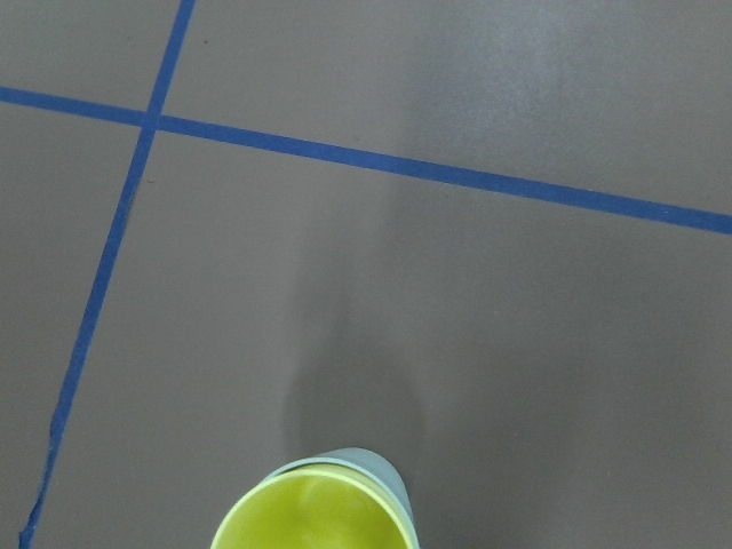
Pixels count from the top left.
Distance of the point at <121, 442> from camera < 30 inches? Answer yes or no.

Yes.

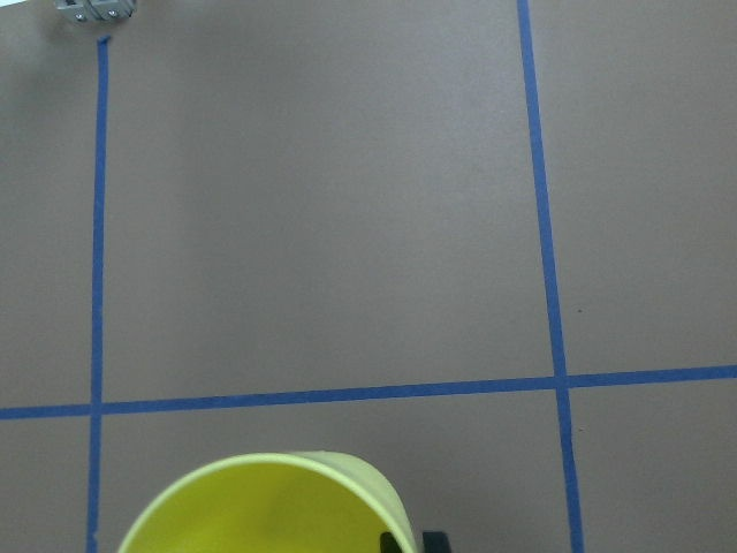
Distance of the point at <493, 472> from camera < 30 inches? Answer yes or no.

Yes.

